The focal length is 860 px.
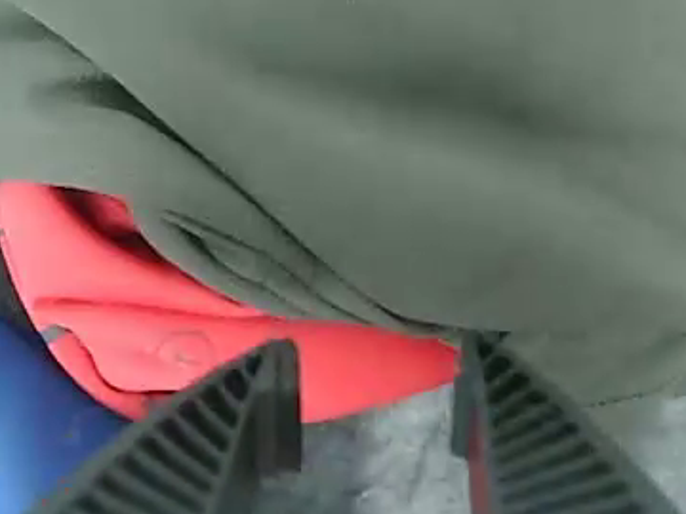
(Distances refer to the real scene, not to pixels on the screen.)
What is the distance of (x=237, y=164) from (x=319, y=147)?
0.044ft

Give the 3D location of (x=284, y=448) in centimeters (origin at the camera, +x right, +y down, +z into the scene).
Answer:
(-0.8, 2.7, 12.1)

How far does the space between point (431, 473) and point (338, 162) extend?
0.105 m

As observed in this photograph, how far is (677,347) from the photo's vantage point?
166 millimetres

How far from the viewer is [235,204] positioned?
13.9cm

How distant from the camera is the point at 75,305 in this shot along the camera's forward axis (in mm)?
145

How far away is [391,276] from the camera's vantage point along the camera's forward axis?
0.147m

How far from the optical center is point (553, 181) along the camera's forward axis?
0.477 ft

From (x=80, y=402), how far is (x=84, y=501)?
9.7 centimetres

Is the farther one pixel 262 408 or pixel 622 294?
pixel 622 294

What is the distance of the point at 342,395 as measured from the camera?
0.555 feet

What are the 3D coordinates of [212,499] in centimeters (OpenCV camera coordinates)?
(-1.5, 2.7, 9.8)

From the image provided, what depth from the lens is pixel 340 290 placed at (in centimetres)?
14.7

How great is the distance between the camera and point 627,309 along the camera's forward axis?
15.6 cm

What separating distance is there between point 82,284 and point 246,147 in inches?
1.39

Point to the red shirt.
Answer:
[195,320]

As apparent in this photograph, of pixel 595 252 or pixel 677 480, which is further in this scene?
pixel 677 480

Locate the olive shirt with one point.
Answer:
(460, 130)

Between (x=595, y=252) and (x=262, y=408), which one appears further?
(x=595, y=252)
